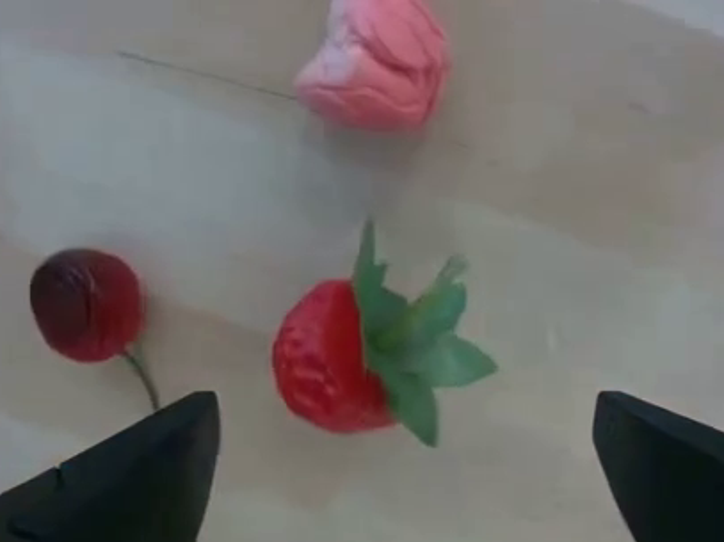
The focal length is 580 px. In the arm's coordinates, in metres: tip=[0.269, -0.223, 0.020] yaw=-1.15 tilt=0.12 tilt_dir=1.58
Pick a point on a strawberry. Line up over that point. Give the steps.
Strawberry: pixel (369, 349)
Spot straight below the gripper: (426, 417)
Error right in the picture: about -0.011 m
Error up in the picture: about 0.013 m
Picture right, in the arm's axes = (cos(yaw), sin(yaw)) = (cos(-1.15), sin(-1.15)) = (0.408, -0.913)
Picture up, in the arm's axes = (-sin(yaw), cos(yaw)) = (0.913, 0.408)
Move = error right * picture right + error up * picture up = -0.011 * (0.408, -0.913) + 0.013 * (0.913, 0.408) = (0.007, 0.015) m
New position = tip + move = (0.269, -0.223) + (0.007, 0.015) = (0.276, -0.208) m
Distance to move = sqrt(0.007^2 + 0.015^2) = 0.017 m
Lined up before the move (within 0.02 m)? 0.017 < 0.02, so yes
